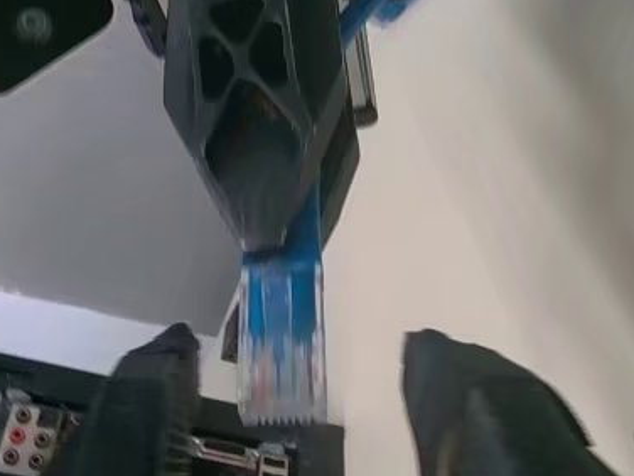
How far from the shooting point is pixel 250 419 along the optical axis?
7.9 centimetres

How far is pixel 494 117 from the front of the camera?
28.7 centimetres

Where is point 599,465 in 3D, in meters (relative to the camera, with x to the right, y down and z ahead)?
(0.029, 0.023, 0.069)

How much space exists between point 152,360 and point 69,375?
257 millimetres

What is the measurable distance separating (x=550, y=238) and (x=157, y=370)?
17.3 centimetres

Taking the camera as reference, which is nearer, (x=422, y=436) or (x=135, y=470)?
(x=135, y=470)

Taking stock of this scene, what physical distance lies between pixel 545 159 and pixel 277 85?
0.587 ft

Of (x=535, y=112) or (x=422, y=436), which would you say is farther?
(x=535, y=112)

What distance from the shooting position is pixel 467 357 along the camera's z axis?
0.297ft

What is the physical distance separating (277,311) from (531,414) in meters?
0.03

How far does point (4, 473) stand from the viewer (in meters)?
0.28

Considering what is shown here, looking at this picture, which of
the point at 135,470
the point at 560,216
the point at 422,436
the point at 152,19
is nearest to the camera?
the point at 135,470

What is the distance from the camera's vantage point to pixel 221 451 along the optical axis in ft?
1.06

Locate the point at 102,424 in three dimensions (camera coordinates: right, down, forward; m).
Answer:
(-0.026, 0.022, 0.076)

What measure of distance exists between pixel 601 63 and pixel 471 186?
0.07 m

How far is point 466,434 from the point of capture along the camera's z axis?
0.261 ft

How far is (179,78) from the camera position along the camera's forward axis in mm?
95

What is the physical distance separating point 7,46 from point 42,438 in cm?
21.0

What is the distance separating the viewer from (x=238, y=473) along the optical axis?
31.7cm

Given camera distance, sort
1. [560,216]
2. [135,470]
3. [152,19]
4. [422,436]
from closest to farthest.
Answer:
[135,470] < [422,436] < [152,19] < [560,216]

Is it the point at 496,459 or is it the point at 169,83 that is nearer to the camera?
the point at 496,459

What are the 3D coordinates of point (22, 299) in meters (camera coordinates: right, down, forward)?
(-0.416, 0.086, 0.902)

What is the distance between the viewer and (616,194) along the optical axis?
0.679 ft
